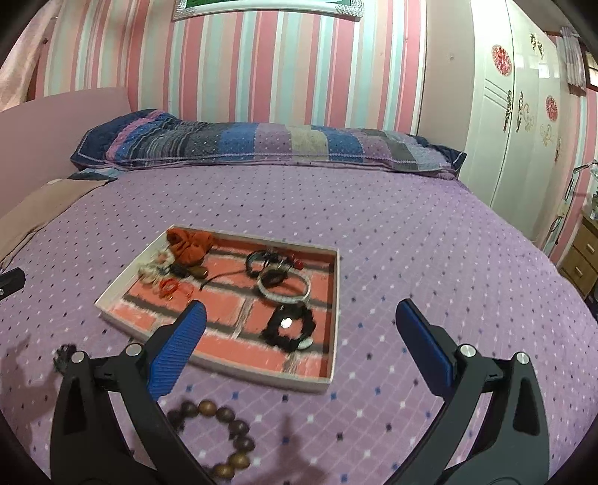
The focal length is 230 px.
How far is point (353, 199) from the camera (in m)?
0.69
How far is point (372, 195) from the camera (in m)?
0.73
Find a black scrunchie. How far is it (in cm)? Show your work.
Pixel: (298, 310)
Endpoints: (271, 315), (308, 337)
Size in pixels = √((308 − 271)² + (337 − 315)²) = 43 px
Real size ≈ 5.4 cm
Depth = focal length × real size / size in pixels = 230 × 5.4 / 43 = 28.9 cm
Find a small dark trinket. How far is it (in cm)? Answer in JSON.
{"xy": [225, 415], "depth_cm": 16.7}
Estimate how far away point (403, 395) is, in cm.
20.1
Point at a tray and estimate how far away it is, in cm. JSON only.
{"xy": [231, 347], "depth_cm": 25.2}
